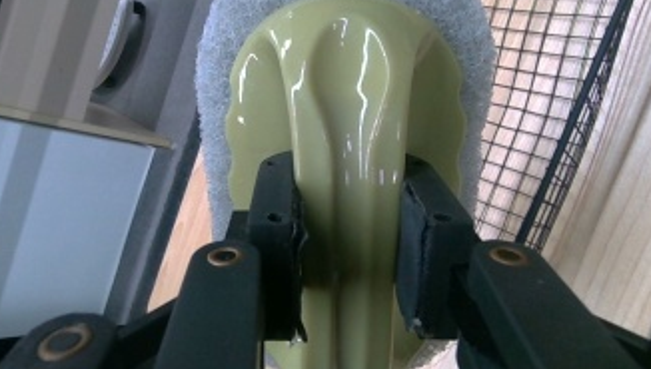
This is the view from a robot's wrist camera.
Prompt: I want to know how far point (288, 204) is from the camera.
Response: approx. 0.079 meters

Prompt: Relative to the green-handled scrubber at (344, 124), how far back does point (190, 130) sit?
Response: approx. 1.332 meters

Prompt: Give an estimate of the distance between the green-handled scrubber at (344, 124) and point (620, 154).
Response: approx. 0.238 meters

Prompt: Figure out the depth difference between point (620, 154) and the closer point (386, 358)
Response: approx. 0.163 meters

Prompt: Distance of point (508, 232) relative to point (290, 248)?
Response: approx. 0.245 meters

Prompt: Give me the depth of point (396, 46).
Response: approx. 0.082 meters

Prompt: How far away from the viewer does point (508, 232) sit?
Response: approx. 0.287 meters

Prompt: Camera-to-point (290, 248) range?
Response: approx. 0.075 meters

